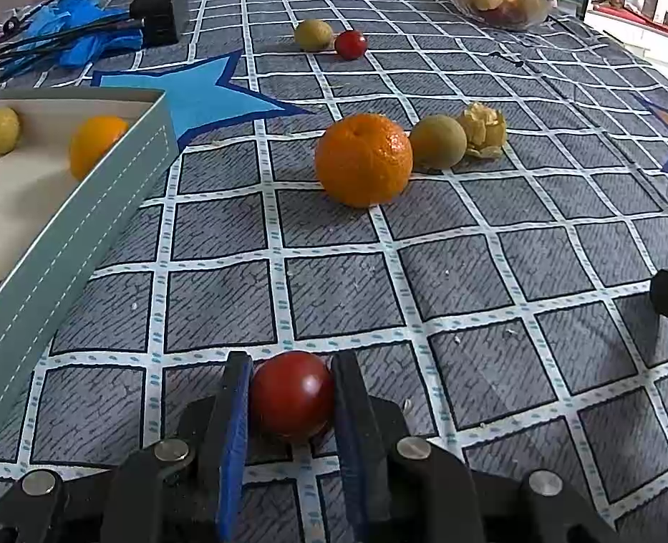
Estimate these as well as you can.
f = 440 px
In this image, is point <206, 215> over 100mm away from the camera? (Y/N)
Y
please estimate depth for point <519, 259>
16.6cm
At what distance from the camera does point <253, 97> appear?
23.9cm
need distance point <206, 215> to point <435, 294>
9.6cm
